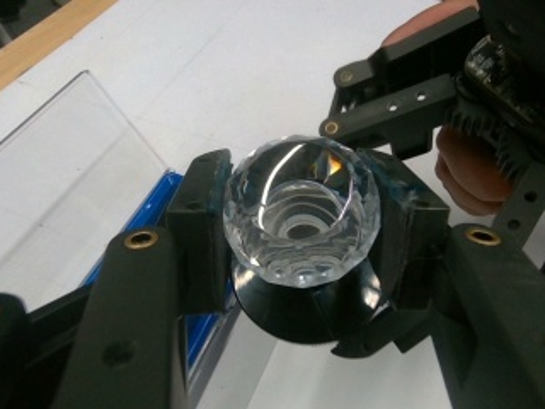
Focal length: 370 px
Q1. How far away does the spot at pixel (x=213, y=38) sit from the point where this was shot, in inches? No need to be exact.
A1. 15 in

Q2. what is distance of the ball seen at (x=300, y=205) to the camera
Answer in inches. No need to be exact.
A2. 4 in

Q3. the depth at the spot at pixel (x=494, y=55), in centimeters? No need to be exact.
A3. 13 cm

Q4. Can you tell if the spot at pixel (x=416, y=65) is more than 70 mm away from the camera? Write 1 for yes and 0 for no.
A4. 1

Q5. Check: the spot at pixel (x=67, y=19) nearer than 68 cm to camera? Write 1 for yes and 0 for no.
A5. 1

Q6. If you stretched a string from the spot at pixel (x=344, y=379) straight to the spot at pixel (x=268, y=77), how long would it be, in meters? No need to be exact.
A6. 0.27 m

